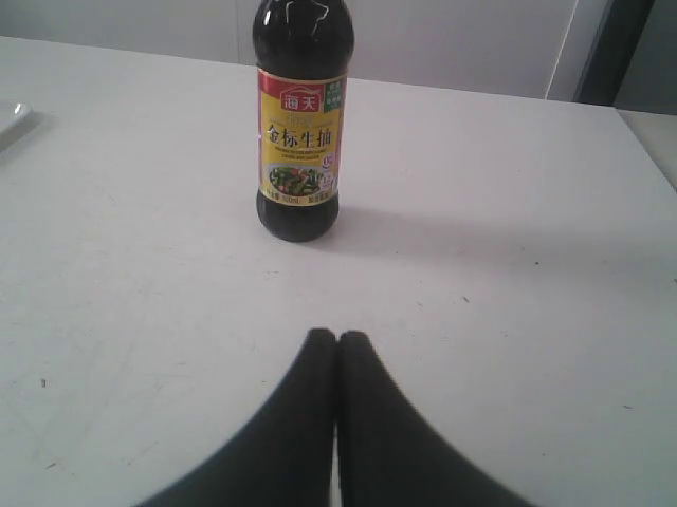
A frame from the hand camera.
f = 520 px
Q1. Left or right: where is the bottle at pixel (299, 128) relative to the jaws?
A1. left

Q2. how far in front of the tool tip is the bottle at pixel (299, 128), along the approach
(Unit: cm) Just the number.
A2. 24.1

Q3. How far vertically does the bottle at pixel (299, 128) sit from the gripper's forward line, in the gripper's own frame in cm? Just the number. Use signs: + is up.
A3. 1.6

